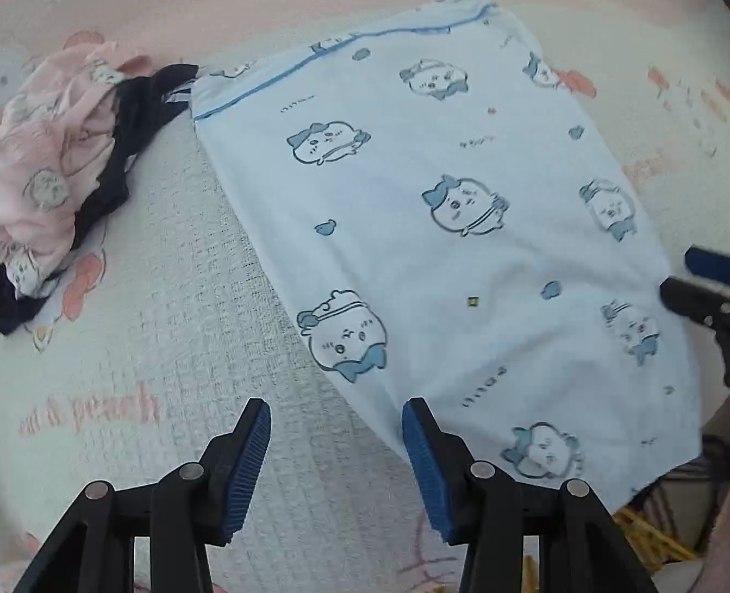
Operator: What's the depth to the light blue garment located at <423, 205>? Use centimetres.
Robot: About 17.6 cm
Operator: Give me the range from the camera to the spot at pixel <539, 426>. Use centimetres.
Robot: About 13.9 cm
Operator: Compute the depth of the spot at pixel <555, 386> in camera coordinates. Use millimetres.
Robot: About 144 mm
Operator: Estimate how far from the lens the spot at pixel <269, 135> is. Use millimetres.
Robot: About 195 mm
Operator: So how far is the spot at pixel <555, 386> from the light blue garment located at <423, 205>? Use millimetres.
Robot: About 116 mm
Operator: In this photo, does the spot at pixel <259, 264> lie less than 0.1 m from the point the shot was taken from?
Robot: No
